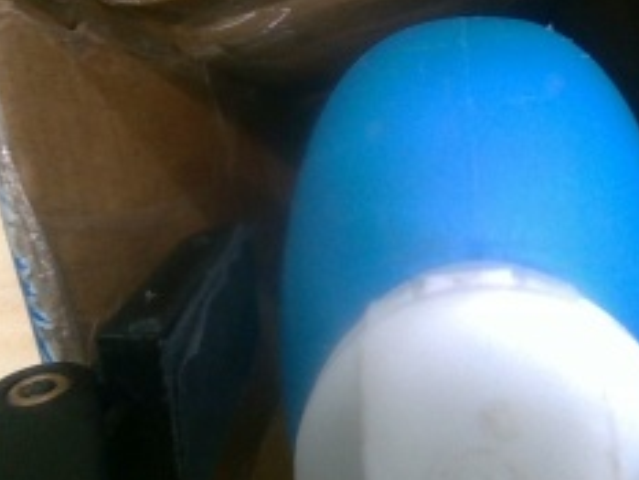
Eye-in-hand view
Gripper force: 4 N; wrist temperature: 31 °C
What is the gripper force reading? The gripper force reading is 4 N.
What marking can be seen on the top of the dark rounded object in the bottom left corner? A tan ring
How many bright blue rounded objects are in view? There is one bright blue rounded object.
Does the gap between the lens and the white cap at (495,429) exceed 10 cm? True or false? false
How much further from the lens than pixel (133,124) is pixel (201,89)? It's 3 cm farther away.
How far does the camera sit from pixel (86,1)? That's 11 cm.
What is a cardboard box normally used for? Packing and storing things
